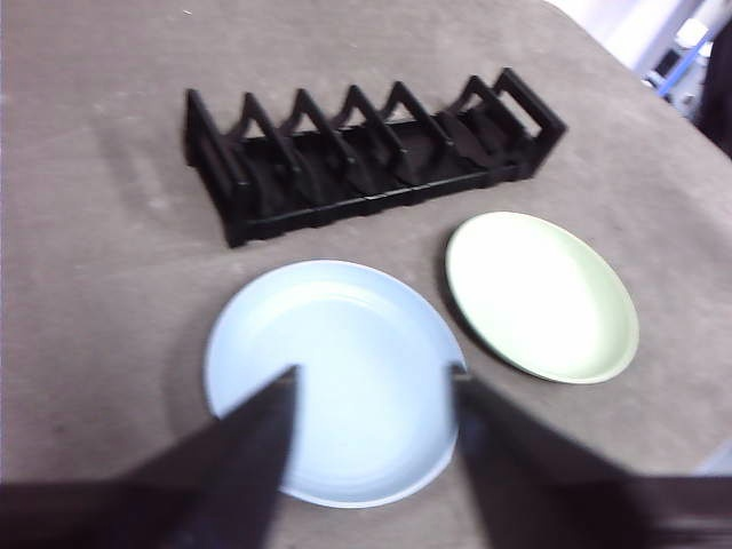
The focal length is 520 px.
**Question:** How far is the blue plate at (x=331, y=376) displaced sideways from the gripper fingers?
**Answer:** left by 34 millimetres

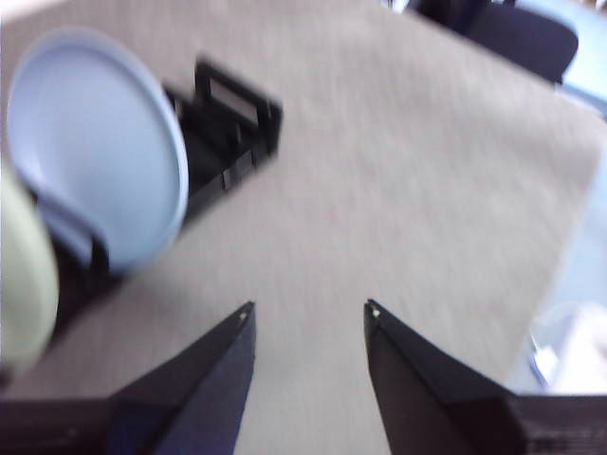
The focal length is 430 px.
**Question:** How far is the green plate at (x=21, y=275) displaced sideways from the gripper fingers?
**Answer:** left by 204 millimetres

